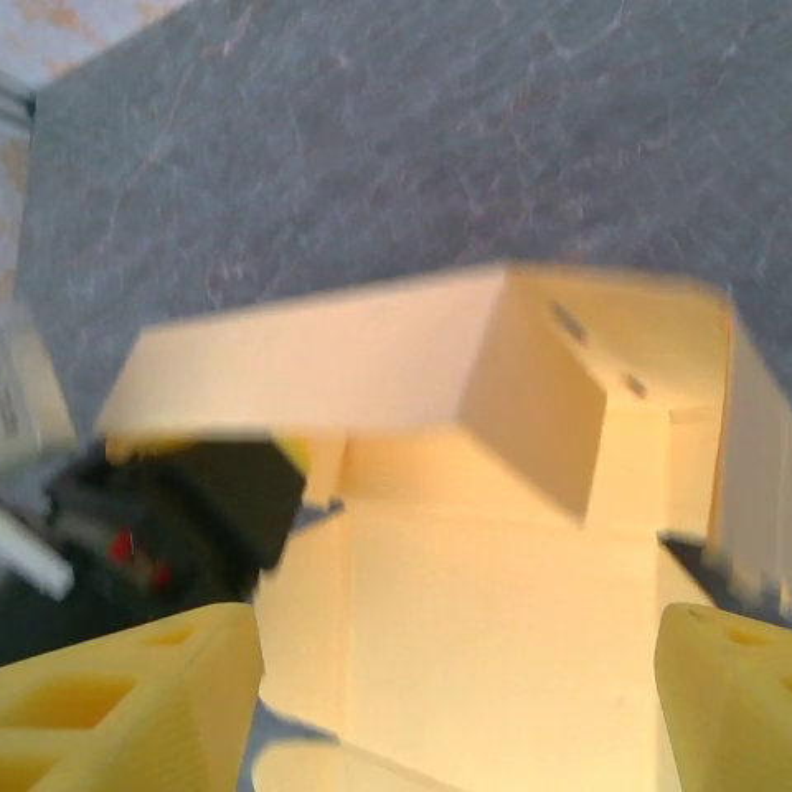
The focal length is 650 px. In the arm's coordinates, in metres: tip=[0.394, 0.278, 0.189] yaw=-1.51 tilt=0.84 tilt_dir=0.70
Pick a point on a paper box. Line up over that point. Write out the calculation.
Paper box: at (509, 421)
Spot straight below the gripper: (702, 563)
Gap right in the image ≈ -0.007 m
Gap up in the image ≈ 0.034 m
Image right, in the arm's axes = (cos(yaw), sin(yaw)) = (cos(-1.51), sin(-1.51)) = (0.061, -0.998)
Image up, in the arm's axes = (-sin(yaw), cos(yaw)) = (0.998, 0.061)
Move = gap right × image right + gap up × image up = -0.007 × (0.061, -0.998) + 0.034 × (0.998, 0.061) = (0.034, 0.009) m
Goal = tip + move = (0.394, 0.278) + (0.034, 0.009) = (0.428, 0.287) m
Distance to move = √(0.034² + 0.009²) = 0.035 m
Lined up before moving (within 0.02 m)? 0.035 ≥ 0.02, so no
